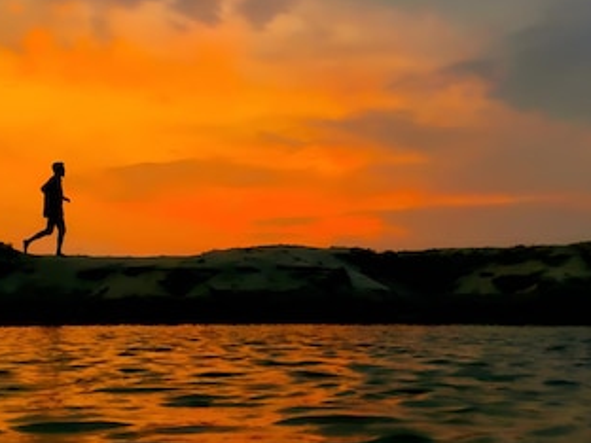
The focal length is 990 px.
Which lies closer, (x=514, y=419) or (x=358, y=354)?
(x=514, y=419)

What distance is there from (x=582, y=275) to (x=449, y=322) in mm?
5336

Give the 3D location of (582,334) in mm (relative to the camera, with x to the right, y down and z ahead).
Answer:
(5669, 2213, 20087)

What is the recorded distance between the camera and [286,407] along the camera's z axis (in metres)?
8.78

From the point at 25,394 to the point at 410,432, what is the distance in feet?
13.1

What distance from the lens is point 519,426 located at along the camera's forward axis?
25.3 ft

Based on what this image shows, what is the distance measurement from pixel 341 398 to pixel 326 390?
0.60 meters

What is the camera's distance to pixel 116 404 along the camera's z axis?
354 inches

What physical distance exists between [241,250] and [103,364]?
15037 mm

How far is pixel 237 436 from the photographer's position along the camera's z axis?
727 centimetres

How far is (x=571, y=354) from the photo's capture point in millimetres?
14735

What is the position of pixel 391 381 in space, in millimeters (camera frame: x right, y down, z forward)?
(1027, 1719, 10924)

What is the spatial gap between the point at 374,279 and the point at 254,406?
63.7 feet

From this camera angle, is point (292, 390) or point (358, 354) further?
point (358, 354)

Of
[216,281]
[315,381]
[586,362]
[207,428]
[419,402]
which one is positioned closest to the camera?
[207,428]

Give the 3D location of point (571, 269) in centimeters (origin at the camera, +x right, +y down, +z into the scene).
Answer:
(742, 128, 2724)

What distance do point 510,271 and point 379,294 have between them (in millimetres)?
4491

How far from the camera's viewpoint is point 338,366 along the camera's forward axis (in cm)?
1275

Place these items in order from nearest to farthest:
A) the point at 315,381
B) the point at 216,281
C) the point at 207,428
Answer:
the point at 207,428
the point at 315,381
the point at 216,281

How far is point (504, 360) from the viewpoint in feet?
44.9

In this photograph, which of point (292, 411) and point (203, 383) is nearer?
point (292, 411)

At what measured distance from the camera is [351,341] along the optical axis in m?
17.6

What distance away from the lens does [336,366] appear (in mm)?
12741
